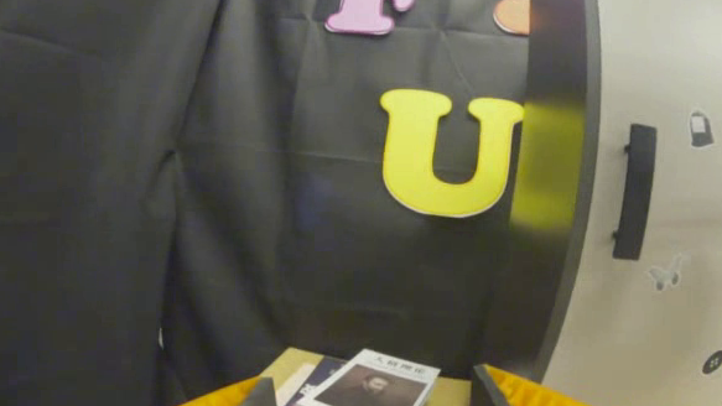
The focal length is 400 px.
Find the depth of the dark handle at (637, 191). 0.317m.
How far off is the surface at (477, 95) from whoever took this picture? 0.894m.
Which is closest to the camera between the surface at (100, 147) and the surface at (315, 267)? The surface at (100, 147).
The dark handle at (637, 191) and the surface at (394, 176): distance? 0.617m.
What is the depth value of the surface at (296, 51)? 0.947m.
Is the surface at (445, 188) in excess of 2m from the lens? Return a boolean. False
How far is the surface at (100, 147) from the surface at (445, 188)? 0.778m.
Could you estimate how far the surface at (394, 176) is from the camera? 0.901m.
